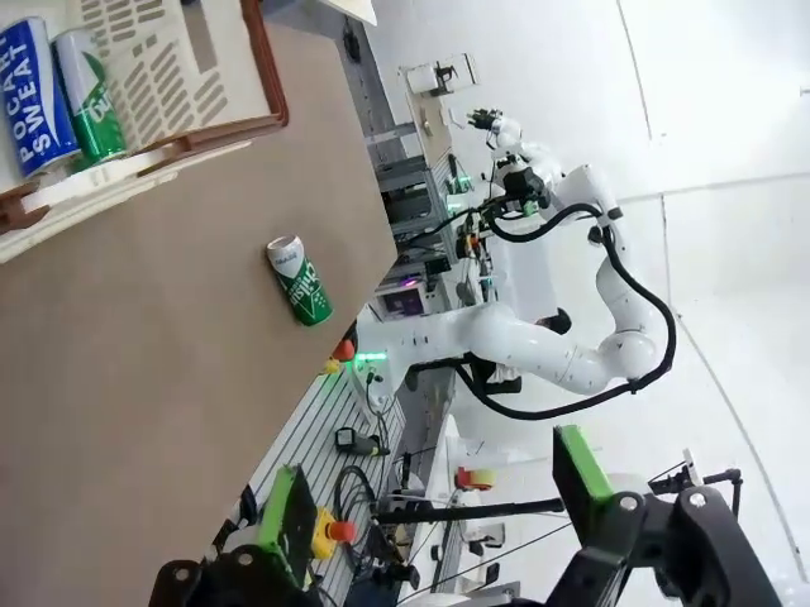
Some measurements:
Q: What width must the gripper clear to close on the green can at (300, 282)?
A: 2.2 inches
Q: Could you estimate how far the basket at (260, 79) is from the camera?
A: 11.5 inches
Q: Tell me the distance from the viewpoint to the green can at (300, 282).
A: 25.1 inches
